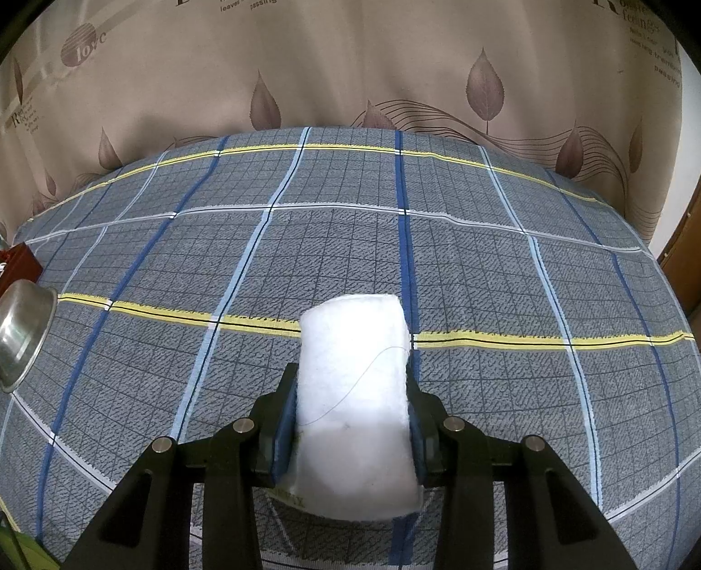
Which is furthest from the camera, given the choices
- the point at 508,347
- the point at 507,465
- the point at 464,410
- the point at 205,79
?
the point at 205,79

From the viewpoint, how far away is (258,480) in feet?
0.193

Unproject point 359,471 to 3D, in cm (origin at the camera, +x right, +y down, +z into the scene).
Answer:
(0.3, 5.4, 6.9)

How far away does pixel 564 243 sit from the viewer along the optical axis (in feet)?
0.625

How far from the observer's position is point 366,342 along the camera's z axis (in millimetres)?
92

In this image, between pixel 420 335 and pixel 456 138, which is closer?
pixel 420 335

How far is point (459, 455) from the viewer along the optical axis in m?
0.060

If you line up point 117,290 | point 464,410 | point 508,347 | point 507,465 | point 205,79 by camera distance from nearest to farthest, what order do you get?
point 507,465
point 464,410
point 508,347
point 117,290
point 205,79

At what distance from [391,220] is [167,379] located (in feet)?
0.581

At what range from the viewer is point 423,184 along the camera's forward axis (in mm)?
236

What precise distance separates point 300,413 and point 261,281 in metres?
0.096

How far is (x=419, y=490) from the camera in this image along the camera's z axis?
6.5cm

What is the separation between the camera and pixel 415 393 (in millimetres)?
89

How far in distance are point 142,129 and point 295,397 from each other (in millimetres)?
428

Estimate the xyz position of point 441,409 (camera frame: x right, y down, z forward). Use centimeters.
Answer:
(3.0, 4.0, 8.2)

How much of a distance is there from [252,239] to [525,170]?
0.317m

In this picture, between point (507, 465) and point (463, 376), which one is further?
point (463, 376)

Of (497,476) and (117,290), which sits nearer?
(497,476)

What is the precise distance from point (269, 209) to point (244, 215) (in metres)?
0.020

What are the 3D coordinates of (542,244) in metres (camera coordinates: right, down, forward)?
(0.155, -0.035, 0.188)

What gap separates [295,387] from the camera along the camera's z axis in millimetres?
93

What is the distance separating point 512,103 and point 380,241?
276 millimetres

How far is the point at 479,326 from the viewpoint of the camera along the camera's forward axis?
13.9cm
